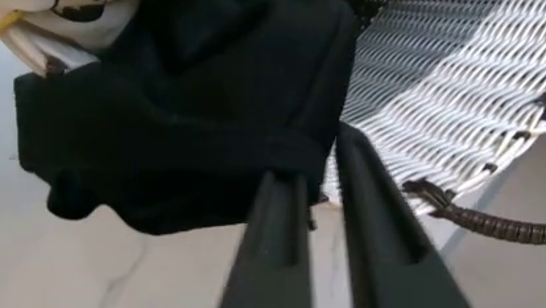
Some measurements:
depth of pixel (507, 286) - 842 millimeters.
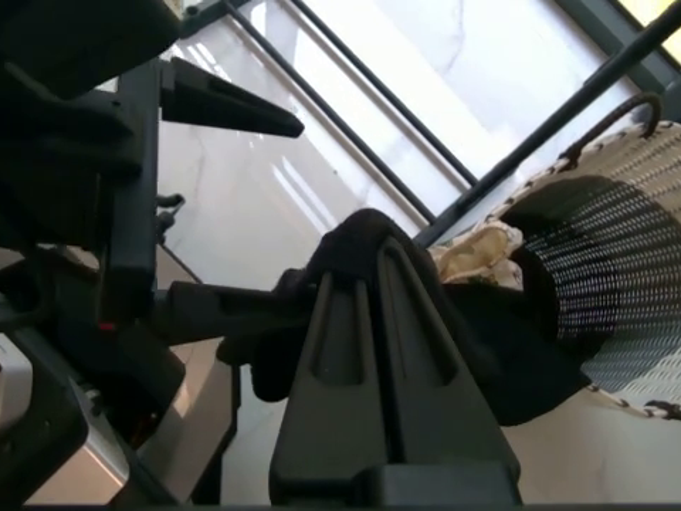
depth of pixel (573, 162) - 544 millimeters.
